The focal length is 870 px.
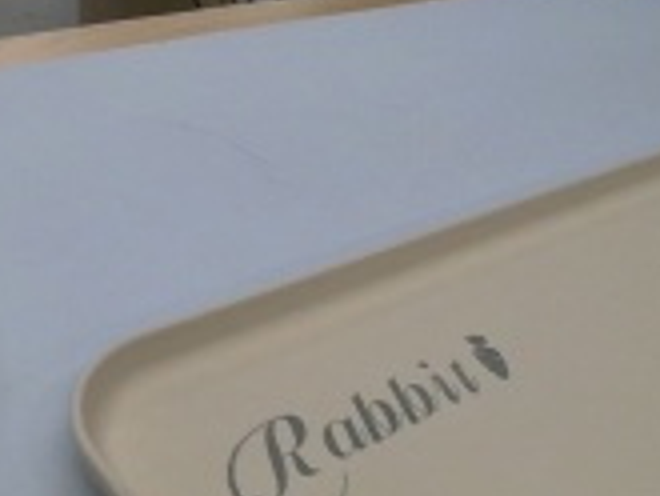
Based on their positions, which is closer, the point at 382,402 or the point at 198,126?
the point at 382,402

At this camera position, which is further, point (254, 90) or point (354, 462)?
point (254, 90)

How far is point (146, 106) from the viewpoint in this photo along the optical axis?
1.273 ft

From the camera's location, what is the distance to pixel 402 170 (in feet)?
1.210

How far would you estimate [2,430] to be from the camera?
207mm

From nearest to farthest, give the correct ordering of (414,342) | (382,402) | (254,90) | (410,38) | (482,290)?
1. (382,402)
2. (414,342)
3. (482,290)
4. (254,90)
5. (410,38)

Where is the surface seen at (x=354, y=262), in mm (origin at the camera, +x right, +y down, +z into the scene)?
(6, 5, 278)

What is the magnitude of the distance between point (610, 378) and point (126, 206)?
169mm

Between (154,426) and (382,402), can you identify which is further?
(382,402)

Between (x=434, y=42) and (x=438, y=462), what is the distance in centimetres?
34.3

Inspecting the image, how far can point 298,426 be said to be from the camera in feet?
0.734

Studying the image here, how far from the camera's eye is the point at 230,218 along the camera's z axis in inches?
12.37

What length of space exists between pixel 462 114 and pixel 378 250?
0.547 ft

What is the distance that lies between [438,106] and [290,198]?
129 millimetres

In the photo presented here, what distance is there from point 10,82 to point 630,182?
0.891 ft

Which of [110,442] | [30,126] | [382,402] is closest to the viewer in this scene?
[110,442]

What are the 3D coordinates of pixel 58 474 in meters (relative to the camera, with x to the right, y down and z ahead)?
(-0.065, 0.054, 0.198)

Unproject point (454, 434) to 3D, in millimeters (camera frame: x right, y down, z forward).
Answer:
(31, 49, 231)

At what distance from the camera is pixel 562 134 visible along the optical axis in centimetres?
42.5

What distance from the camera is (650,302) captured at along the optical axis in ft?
1.000

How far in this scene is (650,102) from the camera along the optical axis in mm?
479

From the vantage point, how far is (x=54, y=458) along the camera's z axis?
202 mm

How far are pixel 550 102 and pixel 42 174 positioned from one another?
0.857ft
